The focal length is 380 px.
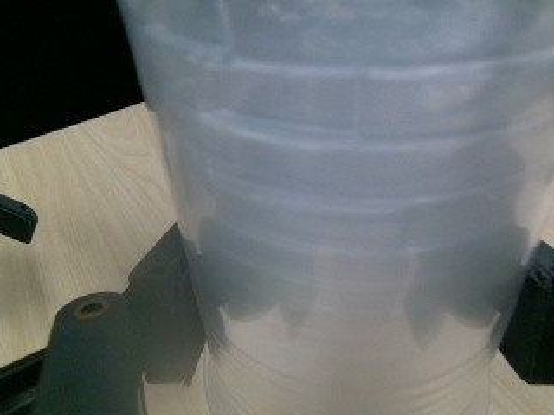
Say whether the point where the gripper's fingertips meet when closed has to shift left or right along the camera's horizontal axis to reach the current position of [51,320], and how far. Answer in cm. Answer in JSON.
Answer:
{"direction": "left", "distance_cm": 15.2}

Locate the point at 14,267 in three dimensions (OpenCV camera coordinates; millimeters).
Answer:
(-180, 41, 273)

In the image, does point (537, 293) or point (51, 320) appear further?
point (51, 320)

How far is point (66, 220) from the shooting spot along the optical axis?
1.003 feet

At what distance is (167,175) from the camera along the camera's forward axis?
335 mm

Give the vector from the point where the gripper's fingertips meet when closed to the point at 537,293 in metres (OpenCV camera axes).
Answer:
(0.033, 0.010, -0.042)

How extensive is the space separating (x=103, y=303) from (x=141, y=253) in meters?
0.209

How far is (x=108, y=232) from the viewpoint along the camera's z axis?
289 millimetres

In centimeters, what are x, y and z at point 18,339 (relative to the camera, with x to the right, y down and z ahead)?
(-14.8, 7.6, 22.8)

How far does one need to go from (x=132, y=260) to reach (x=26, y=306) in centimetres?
6.5

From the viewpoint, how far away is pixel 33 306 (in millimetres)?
245

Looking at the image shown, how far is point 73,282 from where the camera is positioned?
25.6 cm

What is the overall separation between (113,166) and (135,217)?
8.5cm

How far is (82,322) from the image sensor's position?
0.064 metres

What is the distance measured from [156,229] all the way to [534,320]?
0.840 feet

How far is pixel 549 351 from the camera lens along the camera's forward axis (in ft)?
0.230

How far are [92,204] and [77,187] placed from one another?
0.115ft

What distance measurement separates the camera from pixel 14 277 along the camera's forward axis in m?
0.265

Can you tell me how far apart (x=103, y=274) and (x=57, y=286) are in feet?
0.092

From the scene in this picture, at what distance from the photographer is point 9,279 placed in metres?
0.265

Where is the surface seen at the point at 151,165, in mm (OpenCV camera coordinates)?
(-113, -39, 351)
